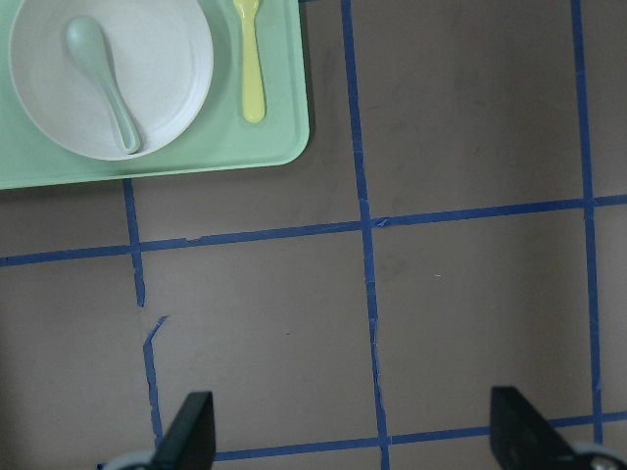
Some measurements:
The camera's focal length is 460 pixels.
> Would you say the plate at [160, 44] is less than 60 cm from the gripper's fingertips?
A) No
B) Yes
B
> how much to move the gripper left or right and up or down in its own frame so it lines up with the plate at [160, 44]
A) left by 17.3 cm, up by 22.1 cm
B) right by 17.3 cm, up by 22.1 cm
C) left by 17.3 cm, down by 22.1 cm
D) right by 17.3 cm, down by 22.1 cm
A
